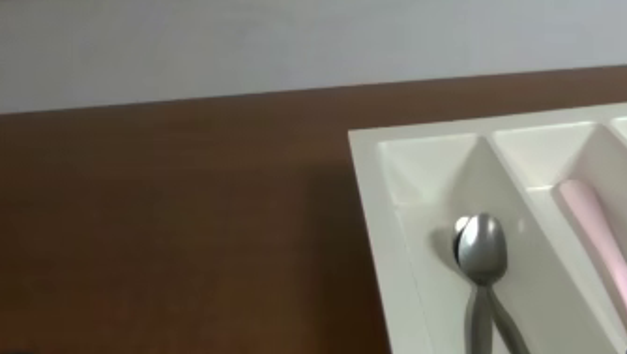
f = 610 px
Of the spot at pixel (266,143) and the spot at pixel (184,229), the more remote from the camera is the spot at pixel (266,143).
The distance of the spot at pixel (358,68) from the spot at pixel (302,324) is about 33.9 cm.
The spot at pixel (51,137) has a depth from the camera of 58.3 cm.
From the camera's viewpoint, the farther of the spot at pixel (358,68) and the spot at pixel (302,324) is the spot at pixel (358,68).
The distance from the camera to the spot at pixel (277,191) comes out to 46.6 cm.
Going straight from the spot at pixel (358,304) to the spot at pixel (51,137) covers 37.4 cm.
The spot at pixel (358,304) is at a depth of 35.3 cm.
